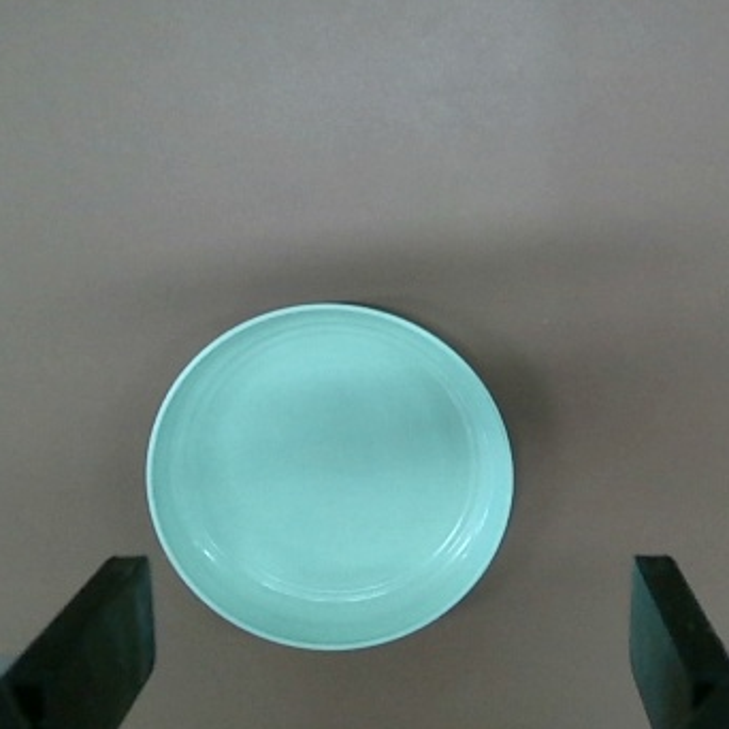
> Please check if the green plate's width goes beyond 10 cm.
Yes
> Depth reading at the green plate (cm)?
Around 47.0 cm
